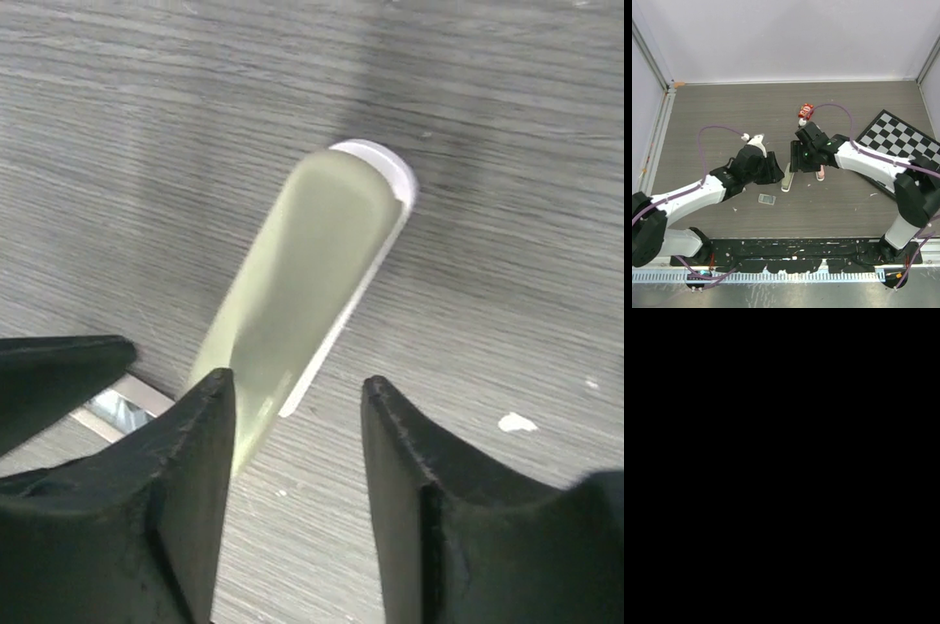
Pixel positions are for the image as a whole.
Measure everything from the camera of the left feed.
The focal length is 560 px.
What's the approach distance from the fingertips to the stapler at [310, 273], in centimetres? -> 1.6 cm
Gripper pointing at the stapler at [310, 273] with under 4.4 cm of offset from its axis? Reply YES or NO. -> YES
